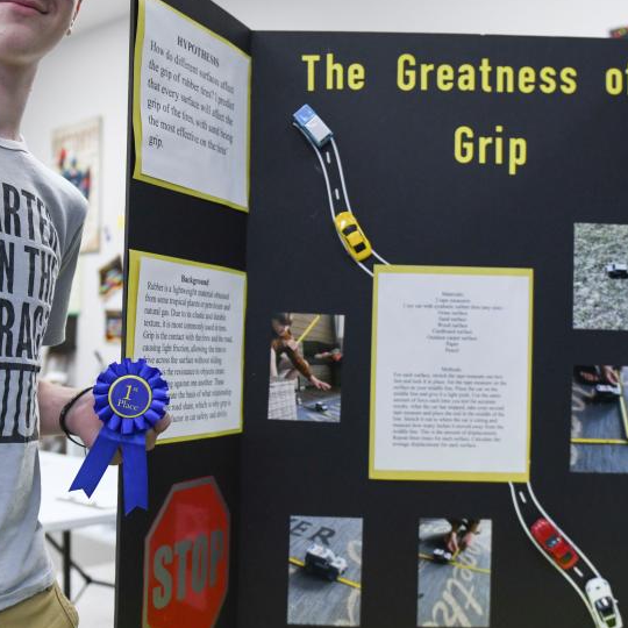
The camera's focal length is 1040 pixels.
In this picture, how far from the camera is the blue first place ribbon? 1.18m
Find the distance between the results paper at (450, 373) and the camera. 1.54m
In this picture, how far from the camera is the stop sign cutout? 1.39m
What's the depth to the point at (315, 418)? 1.53m
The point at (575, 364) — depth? 1.55m
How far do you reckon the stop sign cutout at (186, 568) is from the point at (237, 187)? 0.54m
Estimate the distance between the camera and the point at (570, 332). 1.55m
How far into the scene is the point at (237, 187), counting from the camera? 1.52m
